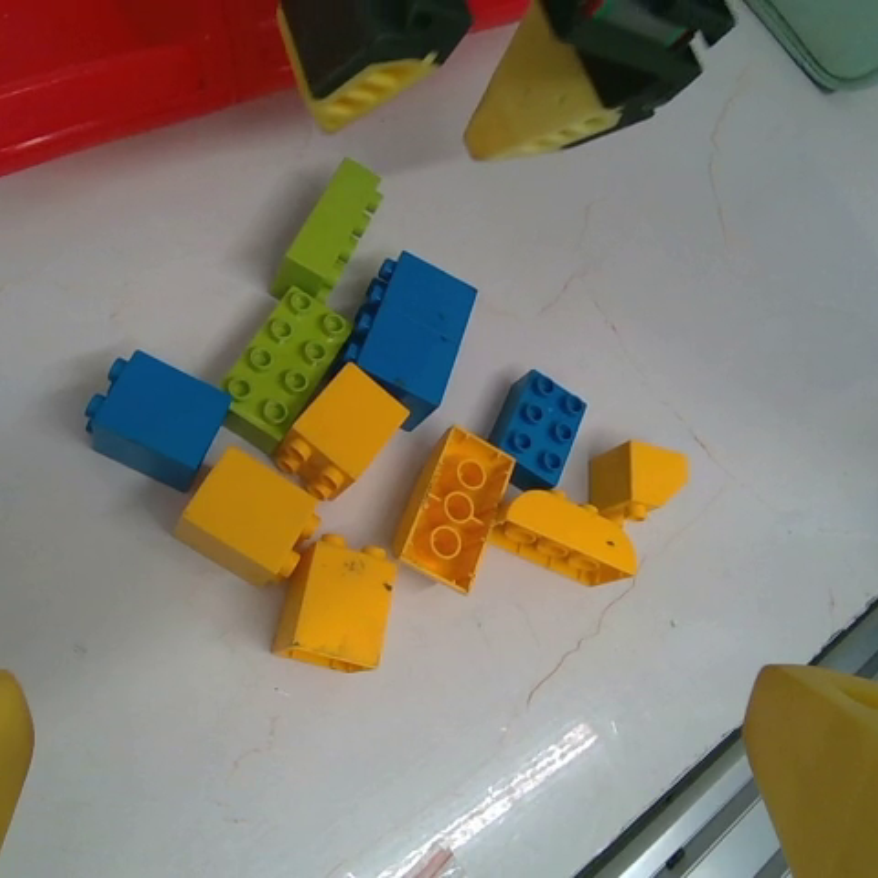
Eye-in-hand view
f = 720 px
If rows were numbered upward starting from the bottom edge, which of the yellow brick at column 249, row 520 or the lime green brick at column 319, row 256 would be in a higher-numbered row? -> the lime green brick
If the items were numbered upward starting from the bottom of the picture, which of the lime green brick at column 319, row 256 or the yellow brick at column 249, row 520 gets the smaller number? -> the yellow brick
